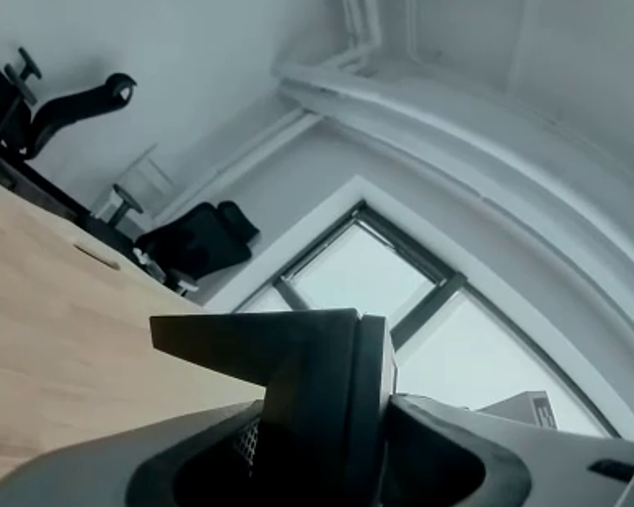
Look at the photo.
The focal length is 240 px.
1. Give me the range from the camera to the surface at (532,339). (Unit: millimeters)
1109 mm
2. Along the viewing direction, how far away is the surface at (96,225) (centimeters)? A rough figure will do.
96 cm
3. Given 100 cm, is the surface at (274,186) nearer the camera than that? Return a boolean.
false
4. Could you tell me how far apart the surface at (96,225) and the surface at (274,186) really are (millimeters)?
1212 mm
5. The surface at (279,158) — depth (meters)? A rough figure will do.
2.02 m
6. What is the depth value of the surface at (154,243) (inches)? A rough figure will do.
51 in
